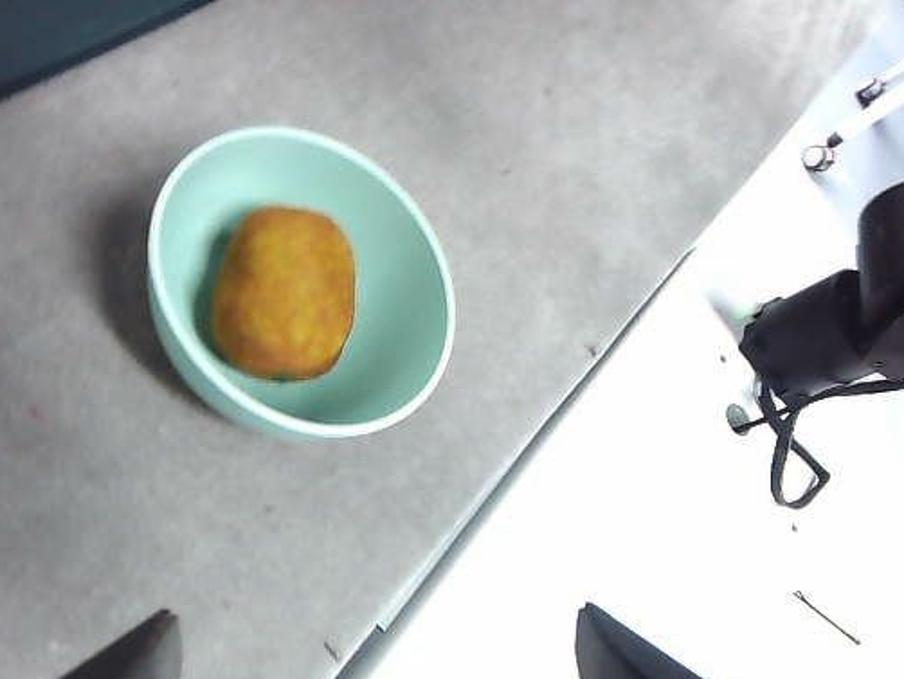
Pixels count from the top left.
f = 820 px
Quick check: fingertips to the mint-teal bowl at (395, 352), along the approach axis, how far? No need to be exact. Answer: 9 in
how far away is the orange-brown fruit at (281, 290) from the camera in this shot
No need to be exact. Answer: 12 in
